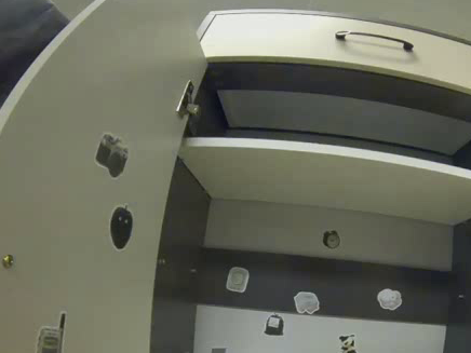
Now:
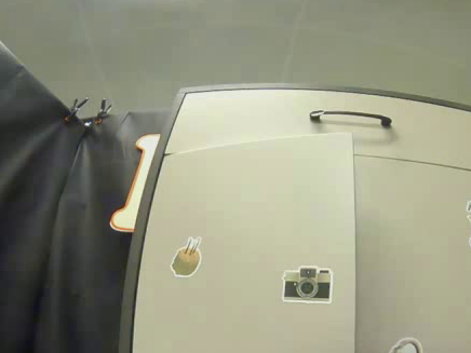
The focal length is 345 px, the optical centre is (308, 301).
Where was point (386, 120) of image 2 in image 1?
[408, 44]
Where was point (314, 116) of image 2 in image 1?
[340, 35]
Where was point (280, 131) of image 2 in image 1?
[307, 46]
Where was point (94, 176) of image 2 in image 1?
hidden
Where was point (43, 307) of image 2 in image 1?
hidden
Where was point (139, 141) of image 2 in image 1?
hidden
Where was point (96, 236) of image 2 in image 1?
hidden
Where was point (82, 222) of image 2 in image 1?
hidden
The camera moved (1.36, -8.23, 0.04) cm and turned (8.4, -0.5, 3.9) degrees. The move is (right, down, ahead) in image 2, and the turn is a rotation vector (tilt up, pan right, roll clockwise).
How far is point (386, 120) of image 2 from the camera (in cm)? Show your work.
Same point in image 1: (408, 44)
Lens distortion: too large to triangulate
Depth by eye ≈ 39.3 cm
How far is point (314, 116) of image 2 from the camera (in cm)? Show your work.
Same point in image 1: (340, 35)
Lens distortion: too large to triangulate
Depth by eye ≈ 39.5 cm
